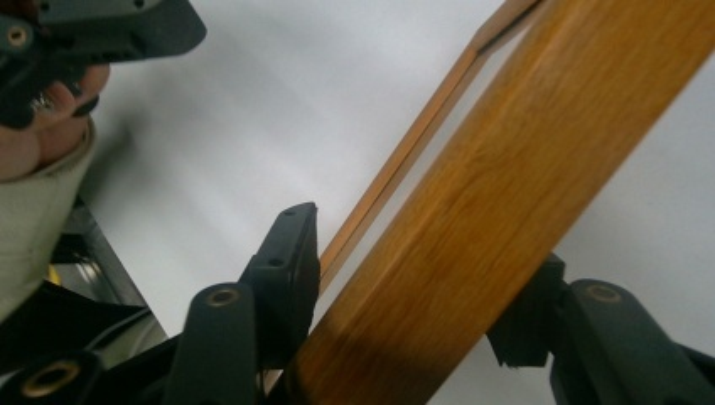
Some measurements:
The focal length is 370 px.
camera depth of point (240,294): 6.8 centimeters
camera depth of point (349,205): 18.7 centimeters
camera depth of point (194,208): 22.7 centimeters
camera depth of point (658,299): 13.5 centimeters
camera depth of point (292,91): 20.7 centimeters
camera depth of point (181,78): 24.2 centimeters
